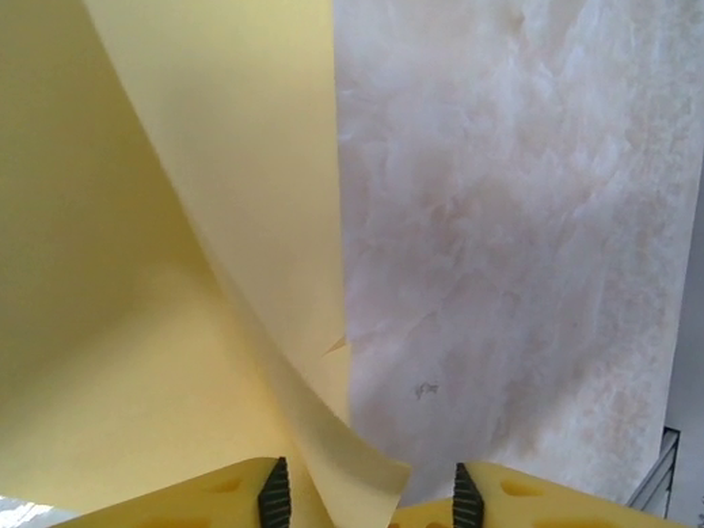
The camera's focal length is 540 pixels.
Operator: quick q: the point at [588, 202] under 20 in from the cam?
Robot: Yes
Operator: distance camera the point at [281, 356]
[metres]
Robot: ~0.151 m
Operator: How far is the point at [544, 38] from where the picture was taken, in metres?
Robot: ~0.241 m
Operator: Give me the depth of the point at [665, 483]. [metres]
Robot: ~0.595 m
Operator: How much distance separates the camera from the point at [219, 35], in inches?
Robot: ~5.0 in
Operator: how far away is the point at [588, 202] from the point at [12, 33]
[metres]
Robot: ~0.285 m
